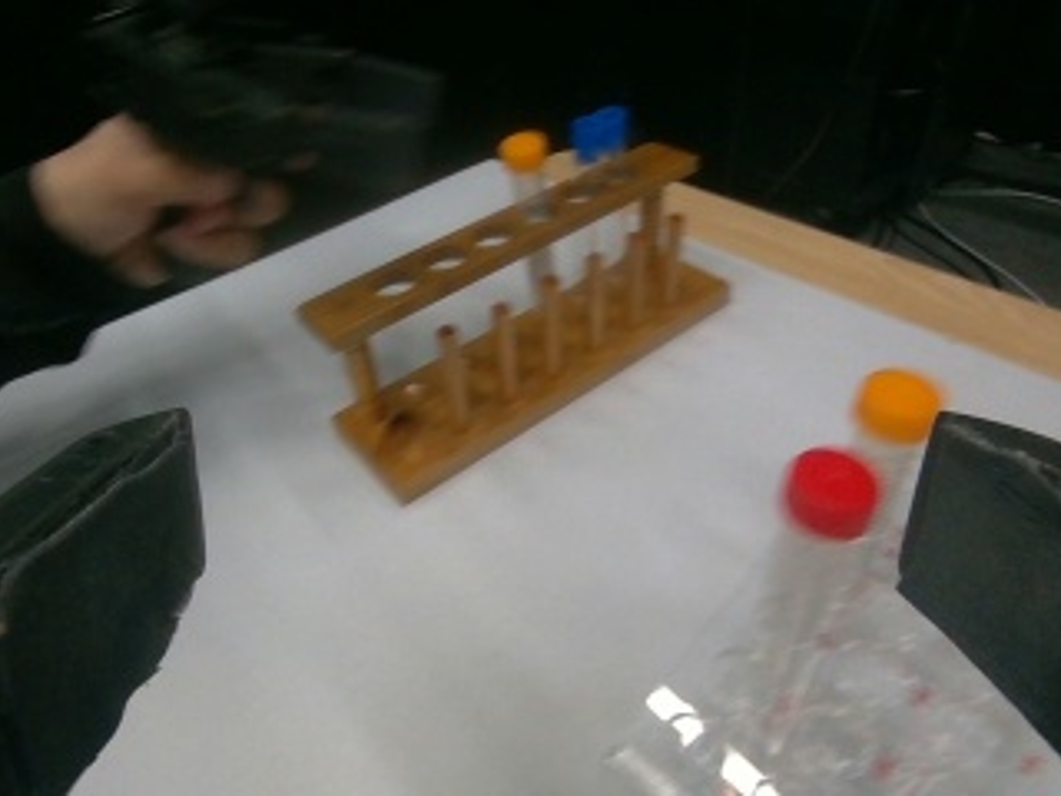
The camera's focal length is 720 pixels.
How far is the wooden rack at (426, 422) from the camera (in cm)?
37.3
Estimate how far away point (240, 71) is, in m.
0.29
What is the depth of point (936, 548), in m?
0.08
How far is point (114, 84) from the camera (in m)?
0.27
